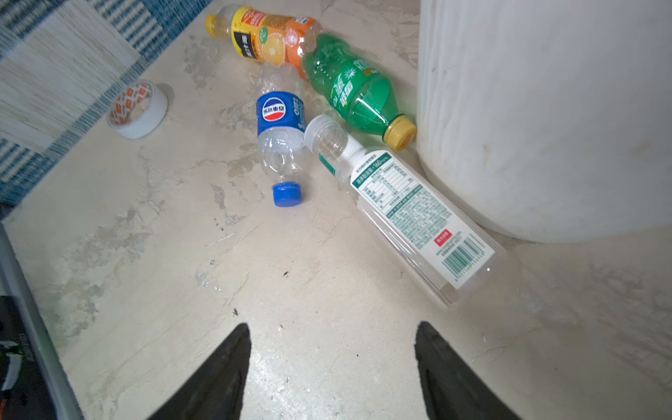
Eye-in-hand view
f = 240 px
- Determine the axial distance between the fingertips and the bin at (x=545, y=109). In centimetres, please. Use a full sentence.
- Projected onto the approach axis, the distance from the fingertips to the bin at (x=545, y=109) comes to 4.1 cm.
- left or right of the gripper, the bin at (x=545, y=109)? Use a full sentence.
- For alignment with the bin at (x=545, y=109), the direction of travel is right.
